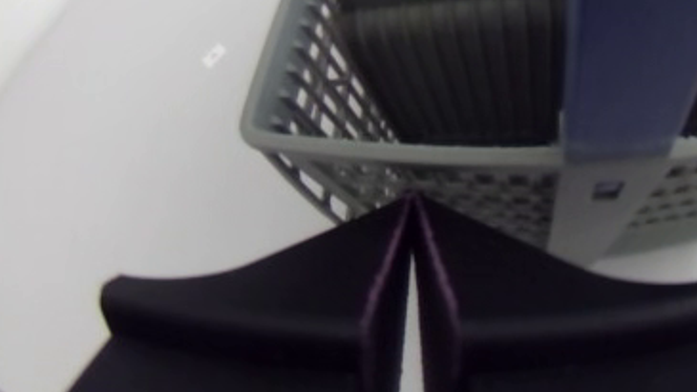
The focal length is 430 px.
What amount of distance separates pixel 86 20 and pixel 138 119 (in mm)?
254

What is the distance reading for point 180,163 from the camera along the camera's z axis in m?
0.27

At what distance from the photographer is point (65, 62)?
0.41 meters

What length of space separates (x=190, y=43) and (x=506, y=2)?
0.27m

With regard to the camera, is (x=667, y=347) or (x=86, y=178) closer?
(x=667, y=347)

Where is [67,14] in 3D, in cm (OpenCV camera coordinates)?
(-40.4, -22.1, 47.4)

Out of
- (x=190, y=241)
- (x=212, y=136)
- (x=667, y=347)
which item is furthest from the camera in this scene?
(x=212, y=136)

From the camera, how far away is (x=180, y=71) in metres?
0.30

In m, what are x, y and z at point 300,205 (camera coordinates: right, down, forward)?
(-0.024, 0.005, 0.222)

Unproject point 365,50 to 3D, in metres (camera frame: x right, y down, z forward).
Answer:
(0.006, -0.051, 0.147)

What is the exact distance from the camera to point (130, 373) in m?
0.04

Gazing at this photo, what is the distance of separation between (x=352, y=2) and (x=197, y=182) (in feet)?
0.53

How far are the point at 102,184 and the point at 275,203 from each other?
0.17m

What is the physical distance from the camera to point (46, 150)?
357 millimetres

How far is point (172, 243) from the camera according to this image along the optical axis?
0.811ft

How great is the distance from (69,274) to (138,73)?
0.17m

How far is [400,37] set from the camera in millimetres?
140

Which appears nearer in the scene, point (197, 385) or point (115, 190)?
point (197, 385)

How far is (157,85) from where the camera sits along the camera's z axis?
0.31 metres

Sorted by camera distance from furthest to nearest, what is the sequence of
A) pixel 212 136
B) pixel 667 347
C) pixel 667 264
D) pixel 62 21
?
pixel 62 21
pixel 212 136
pixel 667 264
pixel 667 347

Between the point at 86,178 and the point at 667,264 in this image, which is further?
the point at 86,178

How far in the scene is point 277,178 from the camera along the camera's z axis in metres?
0.23

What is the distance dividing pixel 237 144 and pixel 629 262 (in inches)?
8.49
